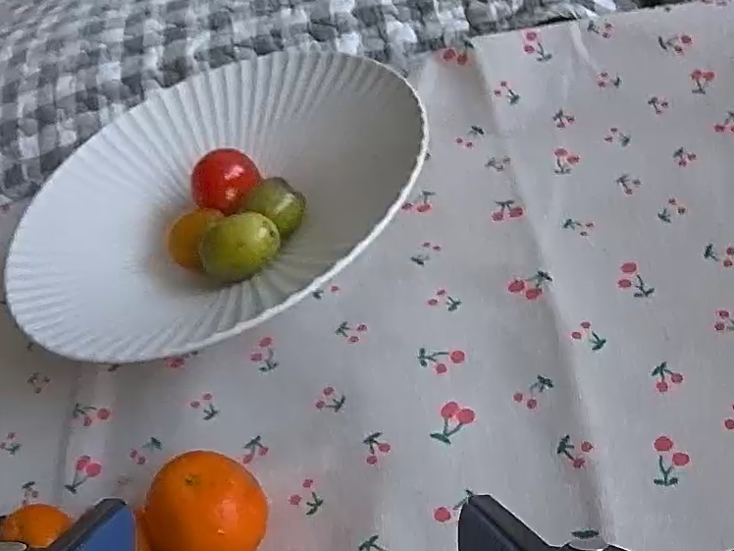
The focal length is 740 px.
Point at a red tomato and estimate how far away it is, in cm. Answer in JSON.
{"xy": [224, 177], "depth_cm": 34.0}
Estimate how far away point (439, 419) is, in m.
0.26
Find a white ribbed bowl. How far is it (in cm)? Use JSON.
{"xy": [92, 283], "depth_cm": 34.4}
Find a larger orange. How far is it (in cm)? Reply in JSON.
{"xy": [207, 509], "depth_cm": 23.1}
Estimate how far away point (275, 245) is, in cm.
31.0
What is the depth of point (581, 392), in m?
0.24
